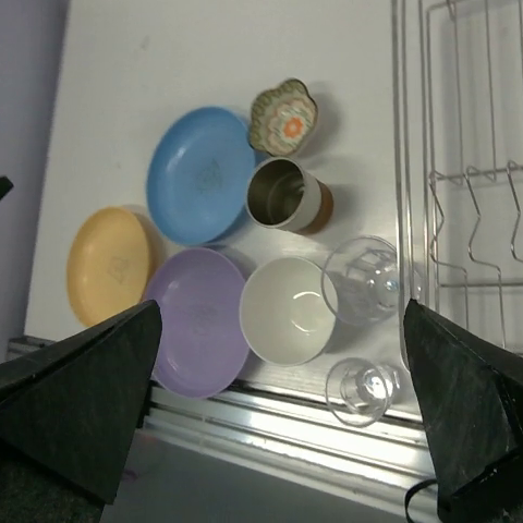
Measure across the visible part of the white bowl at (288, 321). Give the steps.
Actual span ≈ 12.1 cm
Edges: (269, 262), (301, 363)
Span in pixels = √((301 − 269)² + (363 − 262)²) = 106 px
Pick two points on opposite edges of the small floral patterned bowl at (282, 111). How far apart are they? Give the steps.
Actual span ≈ 8.5 cm
Edges: (251, 117), (316, 117)
Span in pixels = 316 − 251 = 65 px
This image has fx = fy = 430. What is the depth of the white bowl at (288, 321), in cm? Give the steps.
Depth = focal length × actual span ÷ span in pixels = 430 × 12.1 ÷ 106 = 49.1 cm
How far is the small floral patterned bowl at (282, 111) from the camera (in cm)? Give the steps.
Depth = focal length × actual span ÷ span in pixels = 430 × 8.5 ÷ 65 = 56.2 cm
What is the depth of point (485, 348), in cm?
10.0
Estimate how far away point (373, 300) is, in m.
0.47
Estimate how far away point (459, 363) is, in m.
0.10
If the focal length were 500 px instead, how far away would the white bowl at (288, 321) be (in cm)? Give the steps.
Depth = focal length × actual span ÷ span in pixels = 500 × 12.1 ÷ 106 = 57.1 cm
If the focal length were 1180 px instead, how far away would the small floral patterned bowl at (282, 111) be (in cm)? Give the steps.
Depth = focal length × actual span ÷ span in pixels = 1180 × 8.5 ÷ 65 = 154.3 cm
